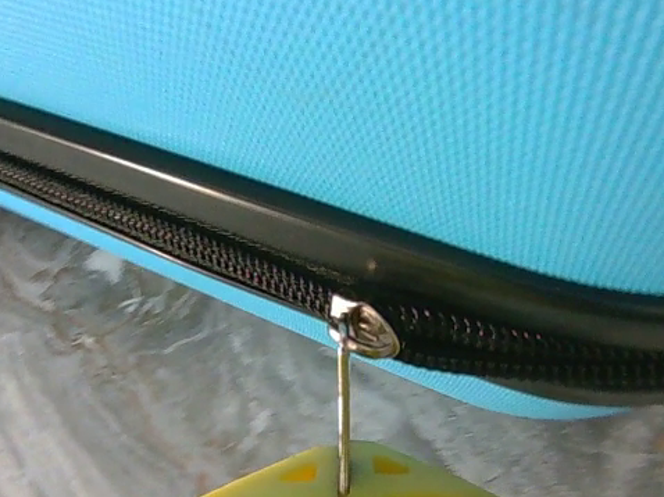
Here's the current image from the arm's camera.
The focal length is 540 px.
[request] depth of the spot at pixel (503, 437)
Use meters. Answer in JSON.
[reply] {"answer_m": 0.166}
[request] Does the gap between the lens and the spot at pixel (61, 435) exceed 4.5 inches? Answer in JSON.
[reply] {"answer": true}
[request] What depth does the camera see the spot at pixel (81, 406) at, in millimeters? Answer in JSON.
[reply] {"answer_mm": 209}
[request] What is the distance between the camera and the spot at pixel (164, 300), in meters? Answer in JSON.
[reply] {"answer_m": 0.221}
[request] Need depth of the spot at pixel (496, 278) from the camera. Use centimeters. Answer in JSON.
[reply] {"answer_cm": 7.9}
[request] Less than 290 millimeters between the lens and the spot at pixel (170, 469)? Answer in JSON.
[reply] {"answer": true}
